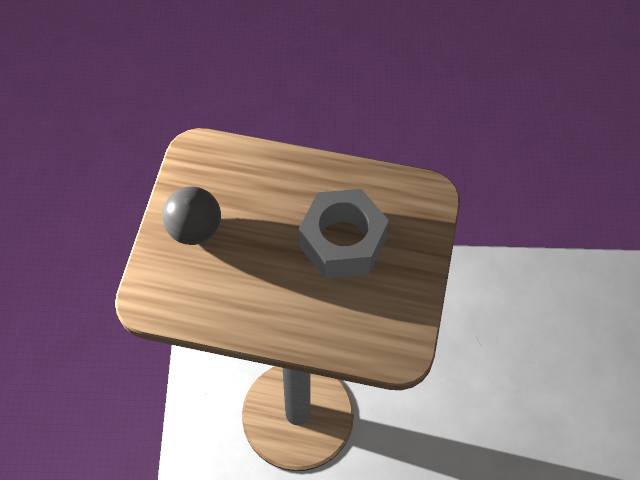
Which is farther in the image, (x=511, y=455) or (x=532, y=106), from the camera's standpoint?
(x=532, y=106)

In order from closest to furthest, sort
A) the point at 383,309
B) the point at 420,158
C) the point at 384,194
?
the point at 383,309 → the point at 384,194 → the point at 420,158

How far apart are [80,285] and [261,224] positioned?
121.2cm

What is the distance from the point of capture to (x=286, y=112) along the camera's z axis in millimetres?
1805

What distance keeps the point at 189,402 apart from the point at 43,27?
4.492ft

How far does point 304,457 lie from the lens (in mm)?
706

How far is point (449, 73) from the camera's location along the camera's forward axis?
1.854m

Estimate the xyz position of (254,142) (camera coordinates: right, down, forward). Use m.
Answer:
(-0.035, -0.053, 0.506)

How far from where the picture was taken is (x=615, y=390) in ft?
2.434

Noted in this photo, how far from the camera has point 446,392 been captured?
2.426 ft

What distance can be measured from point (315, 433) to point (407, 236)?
0.926 feet

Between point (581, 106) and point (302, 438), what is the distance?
4.237ft

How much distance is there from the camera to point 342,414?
72.2cm

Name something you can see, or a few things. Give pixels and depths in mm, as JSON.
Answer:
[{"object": "nut", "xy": [347, 212], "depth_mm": 474}]

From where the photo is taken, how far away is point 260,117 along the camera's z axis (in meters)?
1.799

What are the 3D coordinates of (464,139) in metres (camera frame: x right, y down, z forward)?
(0.275, -0.191, 1.780)

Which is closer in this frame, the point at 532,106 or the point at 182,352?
the point at 182,352

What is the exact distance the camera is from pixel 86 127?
5.849 ft
